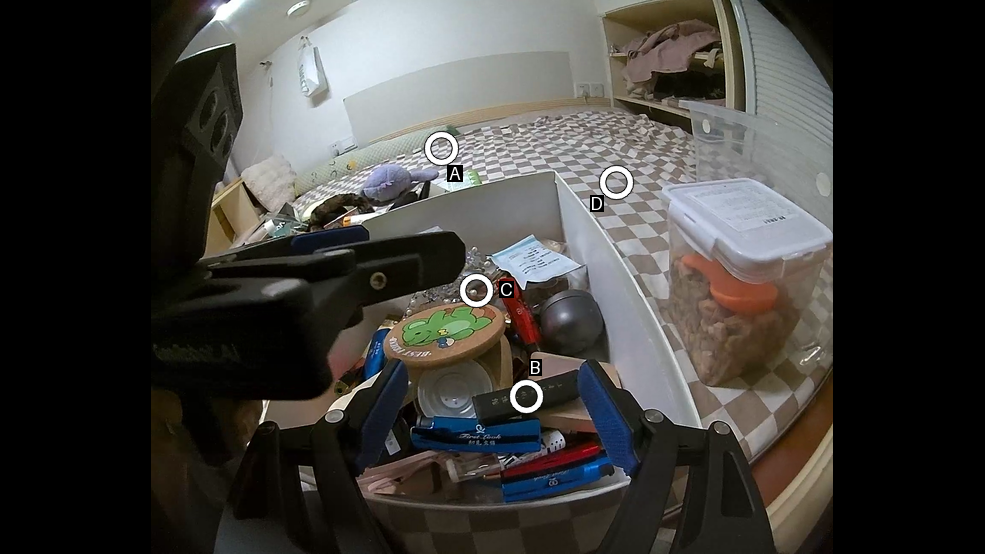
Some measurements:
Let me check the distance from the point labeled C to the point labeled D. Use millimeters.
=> 425 millimetres
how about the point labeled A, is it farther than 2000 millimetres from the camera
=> Nope
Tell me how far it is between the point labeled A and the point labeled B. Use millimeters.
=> 1048 millimetres
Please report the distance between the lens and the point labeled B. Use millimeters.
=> 151 millimetres
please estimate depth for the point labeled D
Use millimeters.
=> 481 millimetres
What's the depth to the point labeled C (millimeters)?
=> 257 millimetres
